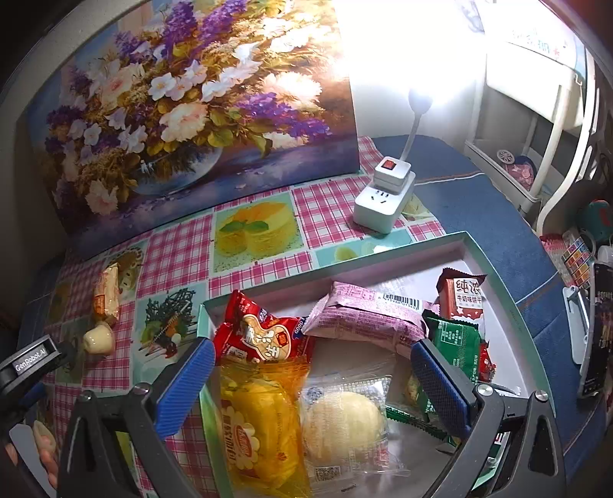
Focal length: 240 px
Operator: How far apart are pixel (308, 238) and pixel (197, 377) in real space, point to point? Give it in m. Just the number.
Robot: 0.21
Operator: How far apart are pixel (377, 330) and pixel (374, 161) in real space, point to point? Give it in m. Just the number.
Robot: 0.30
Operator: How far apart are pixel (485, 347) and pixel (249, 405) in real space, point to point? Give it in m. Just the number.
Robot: 0.19
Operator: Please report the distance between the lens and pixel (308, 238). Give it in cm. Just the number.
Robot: 27
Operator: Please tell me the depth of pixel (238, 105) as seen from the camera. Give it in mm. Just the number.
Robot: 249
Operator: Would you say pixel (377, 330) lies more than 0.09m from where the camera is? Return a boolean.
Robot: True
